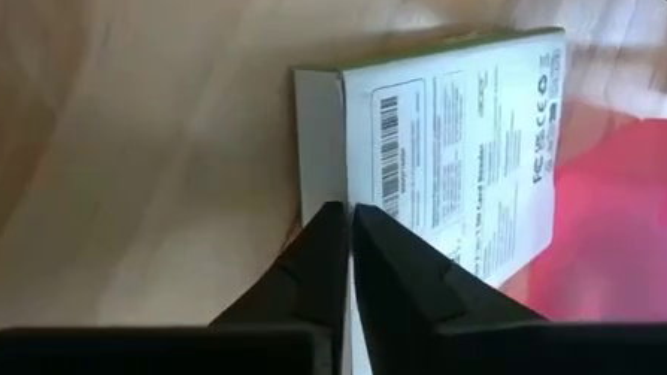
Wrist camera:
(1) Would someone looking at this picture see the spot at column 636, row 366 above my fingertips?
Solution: no
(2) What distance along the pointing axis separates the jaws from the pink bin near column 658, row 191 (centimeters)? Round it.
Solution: 8cm
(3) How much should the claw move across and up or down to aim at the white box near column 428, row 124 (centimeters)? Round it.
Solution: right by 2cm, up by 2cm
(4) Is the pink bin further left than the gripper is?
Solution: no
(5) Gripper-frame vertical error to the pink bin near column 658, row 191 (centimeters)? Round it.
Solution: down by 3cm
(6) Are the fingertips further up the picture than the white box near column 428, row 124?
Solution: no
